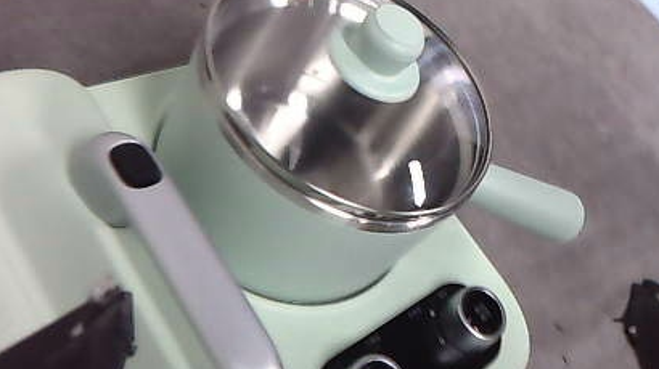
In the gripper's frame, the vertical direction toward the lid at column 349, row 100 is down.
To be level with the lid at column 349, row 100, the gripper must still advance 21.2 cm.
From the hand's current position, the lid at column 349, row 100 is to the left.
